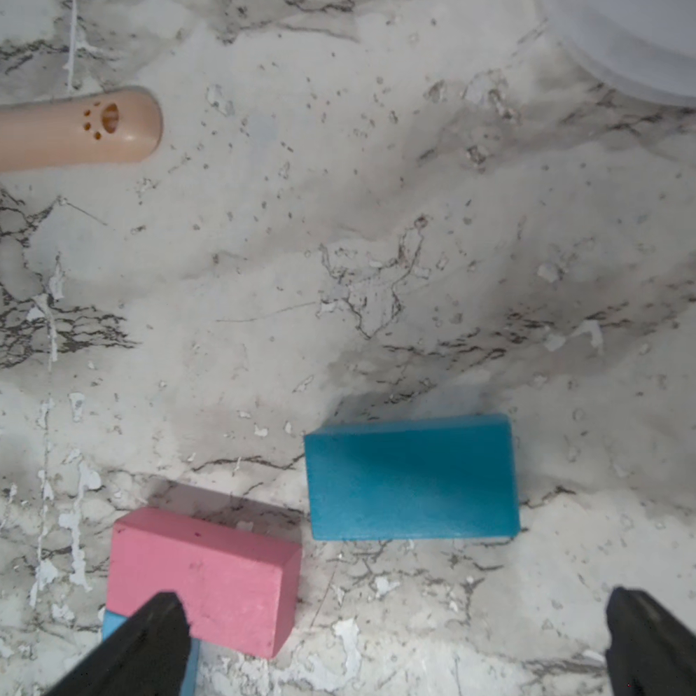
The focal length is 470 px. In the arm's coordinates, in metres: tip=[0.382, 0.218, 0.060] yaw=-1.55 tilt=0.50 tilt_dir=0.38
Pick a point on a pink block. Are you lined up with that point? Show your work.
Pink block: pixel (204, 578)
Where the gripper would land: (413, 551)
Gap right in the image: about -0.065 m
Gap up in the image: about -0.014 m
Image right, in the arm's axes = (cos(yaw), sin(yaw)) = (cos(-1.55), sin(-1.55)) = (0.021, -1.000)
Image up, in the arm's axes = (-sin(yaw), cos(yaw)) = (1.000, 0.021)
Move = gap right * image right + gap up * image up = -0.065 * (0.021, -1.000) + (-0.014) * (1.000, 0.021) = (-0.015, 0.065) m
Target = tip + move = (0.382, 0.218) + (-0.015, 0.065) = (0.367, 0.283) m
Length of the move = sqrt((-0.015)^2 + 0.065^2) = 0.067 m
Lined up (within 0.02 m)? 0.067 >= 0.02, so no
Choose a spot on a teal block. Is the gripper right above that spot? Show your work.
Teal block: pixel (409, 477)
Where the gripper would land: (413, 551)
Gap right in the image: about -0.001 m
Gap up in the image: about 0.020 m
Image right, in the arm's axes = (cos(yaw), sin(yaw)) = (cos(-1.55), sin(-1.55)) = (0.021, -1.000)
Image up, in the arm's axes = (-sin(yaw), cos(yaw)) = (1.000, 0.021)
Move = gap right * image right + gap up * image up = -0.001 * (0.021, -1.000) + 0.020 * (1.000, 0.021) = (0.020, 0.001) m
Target = tip + move = (0.382, 0.218) + (0.020, 0.001) = (0.402, 0.219) m
Length of the move = sqrt(0.020^2 + 0.001^2) = 0.02002 m
Lined up (within 0.02 m)? 0.02002 >= 0.02, so no
